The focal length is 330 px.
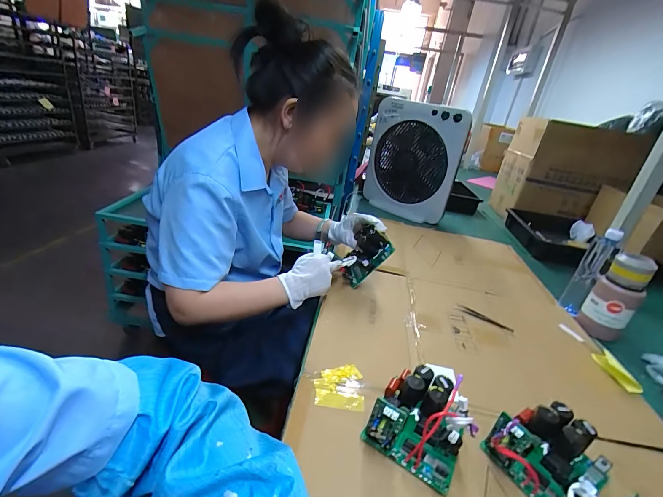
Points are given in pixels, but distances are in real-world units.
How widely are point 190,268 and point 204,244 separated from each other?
0.047m

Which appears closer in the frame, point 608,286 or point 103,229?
point 608,286

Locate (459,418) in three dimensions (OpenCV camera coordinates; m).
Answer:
(0.153, 0.204, 0.398)

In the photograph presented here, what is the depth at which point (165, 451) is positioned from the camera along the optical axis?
0.271 m

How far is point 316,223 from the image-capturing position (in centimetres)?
94.0

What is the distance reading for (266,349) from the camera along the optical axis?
76.1cm

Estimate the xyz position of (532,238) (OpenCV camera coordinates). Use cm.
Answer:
(73.3, -3.8, 120.9)

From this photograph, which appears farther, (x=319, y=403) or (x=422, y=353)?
(x=422, y=353)

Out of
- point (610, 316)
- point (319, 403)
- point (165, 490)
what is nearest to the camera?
point (165, 490)

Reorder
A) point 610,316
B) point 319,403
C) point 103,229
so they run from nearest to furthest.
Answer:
point 319,403 → point 610,316 → point 103,229

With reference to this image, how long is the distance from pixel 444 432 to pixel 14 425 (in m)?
0.446

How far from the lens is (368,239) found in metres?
0.790

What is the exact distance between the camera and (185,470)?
0.842ft

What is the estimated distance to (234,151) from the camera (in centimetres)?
64.4

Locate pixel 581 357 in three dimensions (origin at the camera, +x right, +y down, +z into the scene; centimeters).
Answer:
(52.3, 22.9, 69.5)

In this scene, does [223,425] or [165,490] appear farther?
[223,425]

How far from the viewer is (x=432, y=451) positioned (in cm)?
44.9

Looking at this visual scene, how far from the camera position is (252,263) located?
2.437ft

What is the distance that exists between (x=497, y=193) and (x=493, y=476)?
1627 millimetres

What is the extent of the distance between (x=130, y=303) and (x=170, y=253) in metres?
1.024

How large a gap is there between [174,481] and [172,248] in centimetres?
41.2

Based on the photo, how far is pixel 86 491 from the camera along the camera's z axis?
26.3 centimetres

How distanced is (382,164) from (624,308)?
97.1cm
